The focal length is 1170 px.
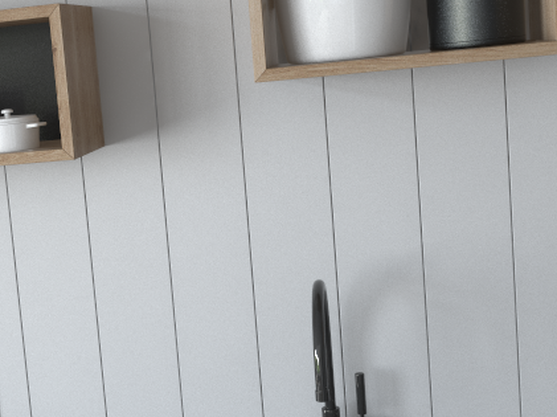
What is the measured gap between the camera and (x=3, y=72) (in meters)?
2.17

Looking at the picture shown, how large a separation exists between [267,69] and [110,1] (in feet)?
1.43

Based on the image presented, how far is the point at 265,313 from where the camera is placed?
2.21 metres

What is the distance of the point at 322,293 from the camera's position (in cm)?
196

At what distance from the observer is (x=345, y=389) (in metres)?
2.22

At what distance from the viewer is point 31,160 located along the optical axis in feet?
6.38

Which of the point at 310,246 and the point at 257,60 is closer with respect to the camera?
the point at 257,60

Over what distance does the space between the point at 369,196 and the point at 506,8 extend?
0.43m

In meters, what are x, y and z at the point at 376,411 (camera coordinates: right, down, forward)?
(0.18, 0.37, 2.22)

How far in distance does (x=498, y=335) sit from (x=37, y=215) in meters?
0.87

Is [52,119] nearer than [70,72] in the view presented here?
No

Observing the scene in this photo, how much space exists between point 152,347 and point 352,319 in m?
0.38

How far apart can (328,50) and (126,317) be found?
26.5 inches

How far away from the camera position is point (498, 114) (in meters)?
2.13

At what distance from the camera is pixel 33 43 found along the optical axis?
216 cm

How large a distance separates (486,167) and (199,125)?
510 mm

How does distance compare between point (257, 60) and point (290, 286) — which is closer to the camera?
point (257, 60)

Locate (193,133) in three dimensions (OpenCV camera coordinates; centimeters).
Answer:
(-16, -14, 217)

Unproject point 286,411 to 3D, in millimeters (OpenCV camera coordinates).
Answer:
(14, 381, 2230)

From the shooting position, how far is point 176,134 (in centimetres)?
217

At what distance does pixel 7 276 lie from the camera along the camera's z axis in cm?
223
